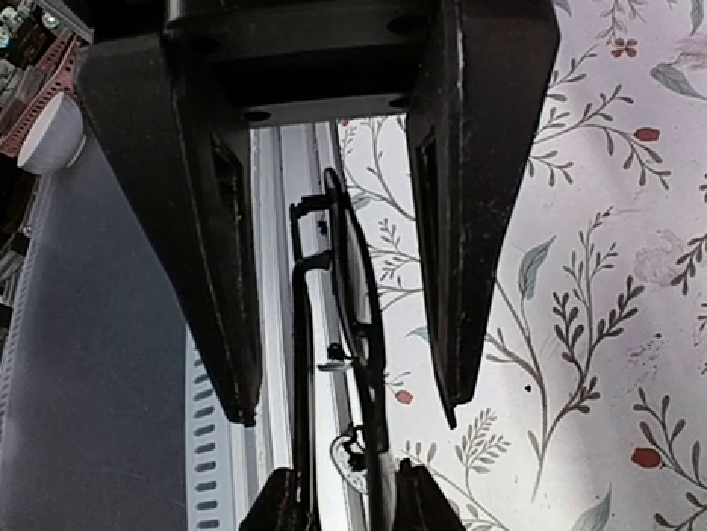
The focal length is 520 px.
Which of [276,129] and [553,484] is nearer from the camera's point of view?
[553,484]

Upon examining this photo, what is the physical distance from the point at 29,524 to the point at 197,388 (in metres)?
0.259

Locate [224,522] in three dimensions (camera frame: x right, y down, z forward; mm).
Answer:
(-66, 135, 243)

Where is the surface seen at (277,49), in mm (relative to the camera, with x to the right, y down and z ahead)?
(-15, -41, 92)

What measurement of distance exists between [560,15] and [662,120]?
9.4cm

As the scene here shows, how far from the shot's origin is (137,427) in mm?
315

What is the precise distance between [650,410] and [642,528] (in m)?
0.042

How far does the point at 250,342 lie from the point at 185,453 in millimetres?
210

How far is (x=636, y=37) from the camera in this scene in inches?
8.40

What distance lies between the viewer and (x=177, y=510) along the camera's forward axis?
265 millimetres

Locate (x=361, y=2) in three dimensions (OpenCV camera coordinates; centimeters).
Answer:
(0.1, -4.4, 7.9)

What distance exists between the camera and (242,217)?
12.3 cm

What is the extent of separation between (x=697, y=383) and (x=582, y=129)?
0.124 m

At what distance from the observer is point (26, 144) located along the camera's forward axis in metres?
0.605

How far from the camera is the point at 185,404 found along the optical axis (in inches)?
11.64

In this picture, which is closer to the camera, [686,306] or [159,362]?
[686,306]

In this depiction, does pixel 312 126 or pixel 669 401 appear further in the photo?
pixel 312 126

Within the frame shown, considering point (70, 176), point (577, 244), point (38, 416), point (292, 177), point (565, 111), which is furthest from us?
point (70, 176)

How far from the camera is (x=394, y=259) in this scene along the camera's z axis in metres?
0.251

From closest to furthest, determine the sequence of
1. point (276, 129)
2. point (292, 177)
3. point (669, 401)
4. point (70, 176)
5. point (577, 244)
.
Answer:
point (669, 401), point (577, 244), point (292, 177), point (276, 129), point (70, 176)

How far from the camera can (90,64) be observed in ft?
0.254

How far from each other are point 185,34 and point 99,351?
0.367 m

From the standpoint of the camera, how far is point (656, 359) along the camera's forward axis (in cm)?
16.3
